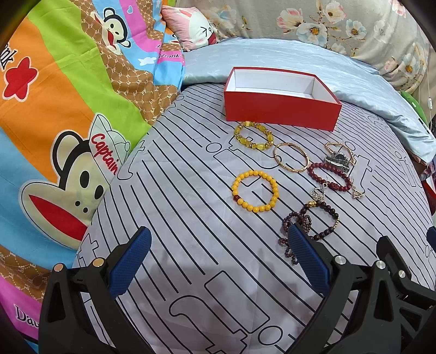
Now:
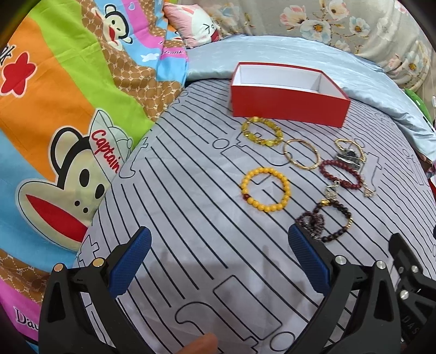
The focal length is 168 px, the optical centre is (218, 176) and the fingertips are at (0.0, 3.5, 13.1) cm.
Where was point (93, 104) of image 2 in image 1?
[93, 109]
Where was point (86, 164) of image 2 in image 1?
[86, 166]
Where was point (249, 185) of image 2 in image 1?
[239, 187]
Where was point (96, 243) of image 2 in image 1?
[96, 241]
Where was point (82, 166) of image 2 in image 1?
[83, 168]
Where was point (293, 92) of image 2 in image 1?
[286, 97]
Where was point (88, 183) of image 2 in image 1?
[88, 184]
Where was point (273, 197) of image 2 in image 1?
[262, 198]
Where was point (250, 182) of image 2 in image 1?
[240, 184]
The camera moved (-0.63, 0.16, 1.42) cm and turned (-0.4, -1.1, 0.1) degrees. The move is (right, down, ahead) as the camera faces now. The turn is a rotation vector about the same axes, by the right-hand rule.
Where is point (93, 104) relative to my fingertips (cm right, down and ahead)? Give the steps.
Match in image 1: (93, 109)
Lens distortion: too large to triangulate
Depth by eye ≈ 19.5 cm
Right of the camera ≈ -19.9 cm
Down from the camera ≈ -11.6 cm
From the fingertips = (right, down, depth) - fingertips = (-19.9, -11.6, 19.5) - (0.0, 3.5, 13.1) = (-19.9, -15.1, 6.4) cm
Between the fingers? no
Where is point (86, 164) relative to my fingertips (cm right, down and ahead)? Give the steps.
Match in image 1: (86, 166)
Lens distortion: too large to triangulate
Depth by eye ≈ 19.5 cm
Right of the camera ≈ -19.8 cm
Down from the camera ≈ -1.9 cm
From the fingertips = (right, down, depth) - fingertips = (-19.8, -1.9, 19.5) - (0.0, 3.5, 13.1) = (-19.8, -5.4, 6.4) cm
Between the fingers? no
